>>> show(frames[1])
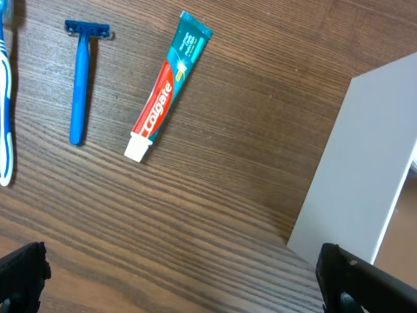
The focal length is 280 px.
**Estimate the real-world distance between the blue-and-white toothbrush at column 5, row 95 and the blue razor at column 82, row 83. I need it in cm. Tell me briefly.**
Best guess: 7.1 centimetres.

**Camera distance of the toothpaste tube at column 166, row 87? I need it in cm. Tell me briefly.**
Looks like 25.0 centimetres.

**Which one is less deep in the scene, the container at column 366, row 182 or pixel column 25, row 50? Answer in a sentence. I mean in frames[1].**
The container at column 366, row 182 is in front.

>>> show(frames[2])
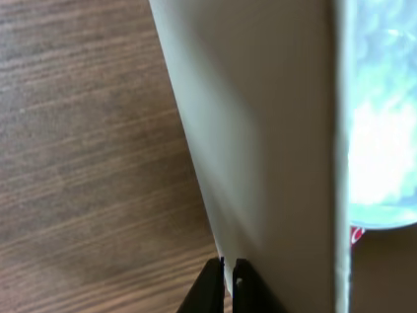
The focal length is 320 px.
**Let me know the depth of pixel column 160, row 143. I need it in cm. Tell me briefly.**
Approximately 13.7 centimetres.

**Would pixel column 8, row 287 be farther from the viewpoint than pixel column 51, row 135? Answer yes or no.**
Yes.

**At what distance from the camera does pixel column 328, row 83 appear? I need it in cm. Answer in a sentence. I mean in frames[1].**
It's roughly 29.3 centimetres from the lens.

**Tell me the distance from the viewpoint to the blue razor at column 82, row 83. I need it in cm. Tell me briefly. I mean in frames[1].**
Close to 24.3 centimetres.

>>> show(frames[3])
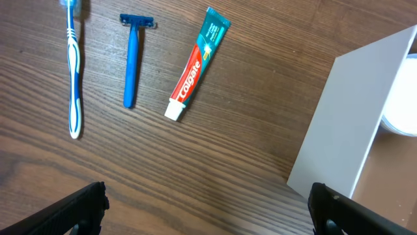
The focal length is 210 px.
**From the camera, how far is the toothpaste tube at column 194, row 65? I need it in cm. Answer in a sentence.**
The depth is 25.1 centimetres.

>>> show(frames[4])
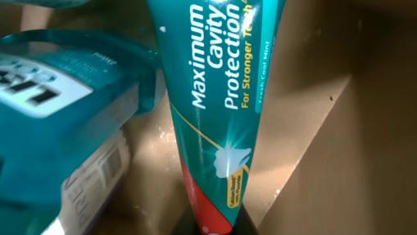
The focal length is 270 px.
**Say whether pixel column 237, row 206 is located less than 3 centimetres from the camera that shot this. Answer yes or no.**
No.

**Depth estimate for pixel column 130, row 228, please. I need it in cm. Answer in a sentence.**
That's 19.4 centimetres.

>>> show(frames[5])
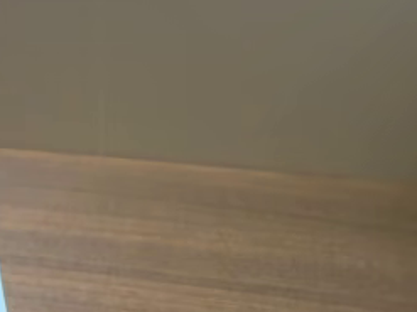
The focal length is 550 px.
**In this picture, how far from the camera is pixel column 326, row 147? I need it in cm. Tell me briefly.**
Around 61.0 centimetres.

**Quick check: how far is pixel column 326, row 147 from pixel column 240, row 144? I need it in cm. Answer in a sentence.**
It's about 9.7 centimetres.

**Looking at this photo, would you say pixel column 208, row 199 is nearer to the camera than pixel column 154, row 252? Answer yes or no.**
No.

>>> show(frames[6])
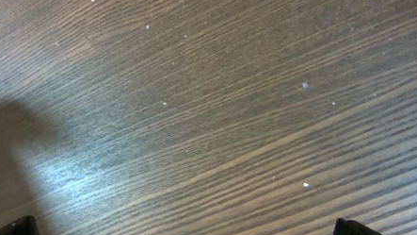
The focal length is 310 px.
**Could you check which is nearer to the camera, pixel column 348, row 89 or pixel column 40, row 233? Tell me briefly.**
Going with pixel column 348, row 89.

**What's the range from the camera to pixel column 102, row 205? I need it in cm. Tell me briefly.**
23.7 centimetres from the camera.

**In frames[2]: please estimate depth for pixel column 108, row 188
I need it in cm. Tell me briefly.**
Maybe 13.9 centimetres.

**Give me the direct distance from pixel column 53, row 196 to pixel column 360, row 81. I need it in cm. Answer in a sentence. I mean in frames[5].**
It's about 33.8 centimetres.

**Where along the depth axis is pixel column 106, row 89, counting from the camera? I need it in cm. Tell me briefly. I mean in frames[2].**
12.2 centimetres from the camera.

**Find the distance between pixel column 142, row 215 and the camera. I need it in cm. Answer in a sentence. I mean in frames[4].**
The depth is 19.3 centimetres.

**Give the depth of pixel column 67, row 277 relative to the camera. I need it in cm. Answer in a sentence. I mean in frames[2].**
It's roughly 15.1 centimetres from the lens.

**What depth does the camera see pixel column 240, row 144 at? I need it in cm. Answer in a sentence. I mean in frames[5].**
It's about 62.4 centimetres away.

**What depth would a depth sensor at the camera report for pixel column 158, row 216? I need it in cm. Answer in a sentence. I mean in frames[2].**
That's 15.1 centimetres.

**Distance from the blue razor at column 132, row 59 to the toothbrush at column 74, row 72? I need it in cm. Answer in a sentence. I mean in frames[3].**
It's about 7.3 centimetres.

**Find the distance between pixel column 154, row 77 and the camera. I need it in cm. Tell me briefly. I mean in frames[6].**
Depth: 22.7 centimetres.

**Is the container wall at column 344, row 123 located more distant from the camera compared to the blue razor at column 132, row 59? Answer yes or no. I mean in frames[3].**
No.

